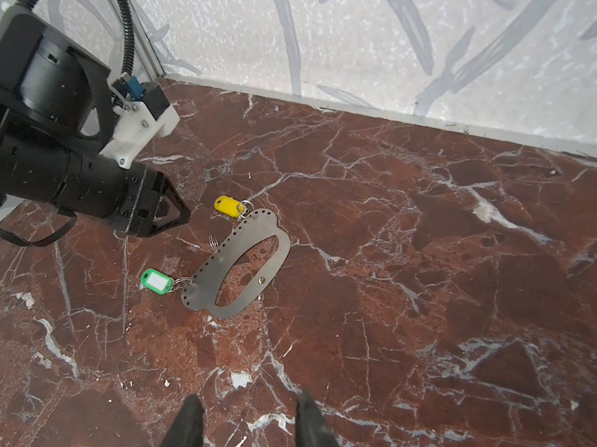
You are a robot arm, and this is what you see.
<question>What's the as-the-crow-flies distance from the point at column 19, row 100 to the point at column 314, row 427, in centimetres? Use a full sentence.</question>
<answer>The real-world distance between the point at column 19, row 100 and the point at column 314, row 427 is approximately 26.3 centimetres.</answer>
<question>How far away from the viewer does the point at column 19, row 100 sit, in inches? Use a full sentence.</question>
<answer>From where the picture was taken, the point at column 19, row 100 is about 7.6 inches away.</answer>
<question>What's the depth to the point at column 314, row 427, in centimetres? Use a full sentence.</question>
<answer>The point at column 314, row 427 appears at a camera distance of 7.8 centimetres.</answer>
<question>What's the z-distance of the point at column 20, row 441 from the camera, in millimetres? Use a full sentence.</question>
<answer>The point at column 20, row 441 appears at a camera distance of 287 millimetres.</answer>
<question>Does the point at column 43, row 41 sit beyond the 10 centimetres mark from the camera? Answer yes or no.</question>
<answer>Yes.</answer>
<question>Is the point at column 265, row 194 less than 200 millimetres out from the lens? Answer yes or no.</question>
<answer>No.</answer>
